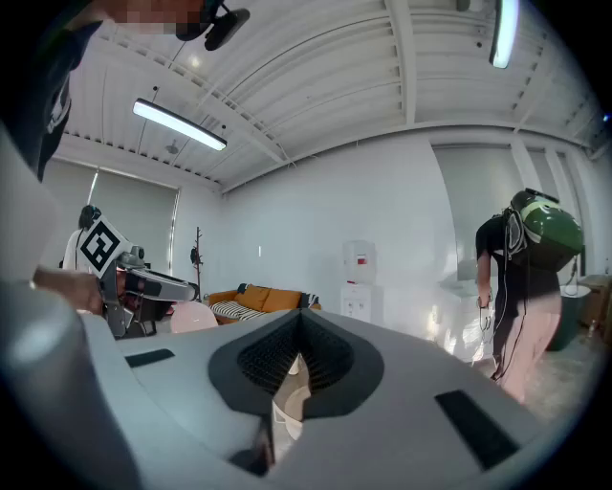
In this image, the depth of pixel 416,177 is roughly 1.43 metres.
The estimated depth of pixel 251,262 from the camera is 2.62 metres.
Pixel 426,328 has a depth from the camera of 1.19 metres.
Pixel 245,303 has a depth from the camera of 2.13 metres.
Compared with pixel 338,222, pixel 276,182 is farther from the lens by 0.65 metres.
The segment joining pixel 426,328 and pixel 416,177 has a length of 1.80 metres.
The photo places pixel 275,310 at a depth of 1.83 metres.
